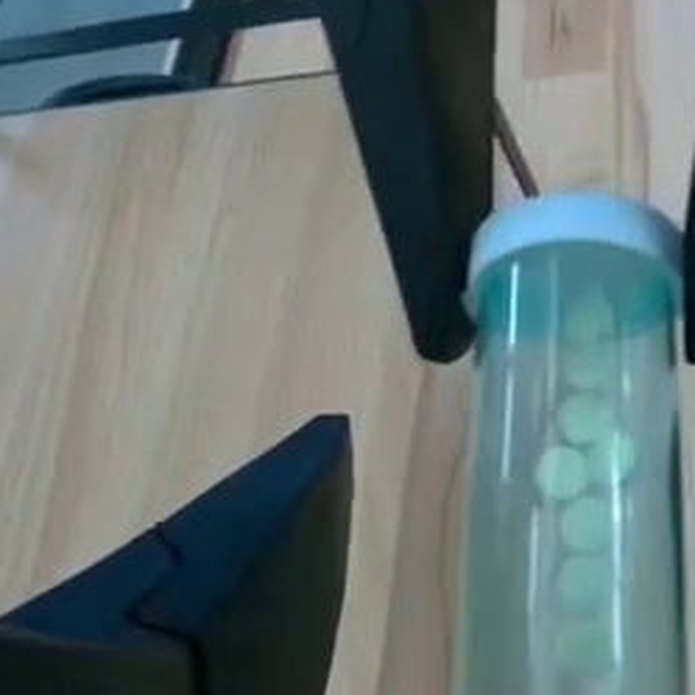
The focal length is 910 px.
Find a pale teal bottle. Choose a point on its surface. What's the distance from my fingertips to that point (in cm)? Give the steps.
Where the fingertips would meet: pixel (525, 454), depth: about 11.0 cm
Pale teal bottle: pixel (573, 612), depth: about 8.8 cm
Ahead = object depth - fingertip depth = 8.8 - 11.0 = -2.2 cm
Right of the fingertips: about 0.3 cm
Down from the fingertips: about 1.2 cm
Straight-line distance = sqrt(ahead^2 + right^2 + down^2) = sqrt((-2.2)^2 + 0.3^2 + 1.2^2) = 2.5 cm
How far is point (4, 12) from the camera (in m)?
2.081
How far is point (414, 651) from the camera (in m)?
0.207
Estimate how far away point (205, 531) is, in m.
0.074
